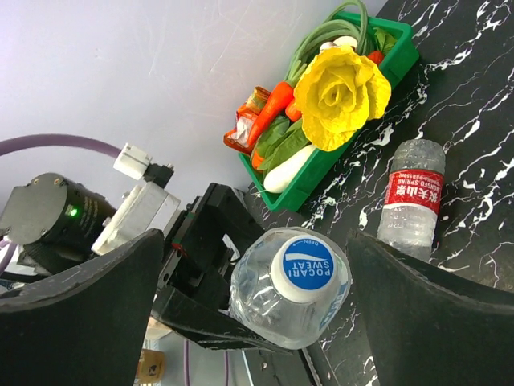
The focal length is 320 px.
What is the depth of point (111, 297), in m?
0.095
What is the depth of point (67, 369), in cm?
7.5
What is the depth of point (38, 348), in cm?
6.4
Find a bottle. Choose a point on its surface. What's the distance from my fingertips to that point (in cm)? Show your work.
Where the fingertips would meet: at (256, 237), depth ≈ 14.9 cm
Bottle: at (290, 285), depth ≈ 14.9 cm
Forward = object depth − fingertip depth = 14.9 − 14.9 = 0.0 cm
Right of the fingertips ≈ 1.6 cm
Down from the fingertips ≈ 2.3 cm
Distance = √(forward² + right² + down²) = √(0.0² + 1.6² + 2.3²) = 2.8 cm
